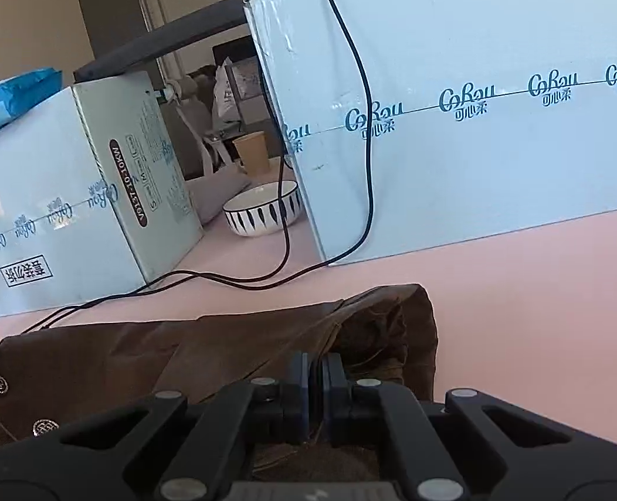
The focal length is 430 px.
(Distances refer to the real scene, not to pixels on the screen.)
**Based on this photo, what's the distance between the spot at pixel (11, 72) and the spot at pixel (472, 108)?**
Somewhere around 105.4 inches.

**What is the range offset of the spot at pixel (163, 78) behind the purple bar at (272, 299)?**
I can't spot any purple bar.

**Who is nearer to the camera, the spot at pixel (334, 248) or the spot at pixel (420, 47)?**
The spot at pixel (420, 47), by the look of it.

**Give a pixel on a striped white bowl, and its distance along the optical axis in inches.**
(261, 208), 22.1 inches

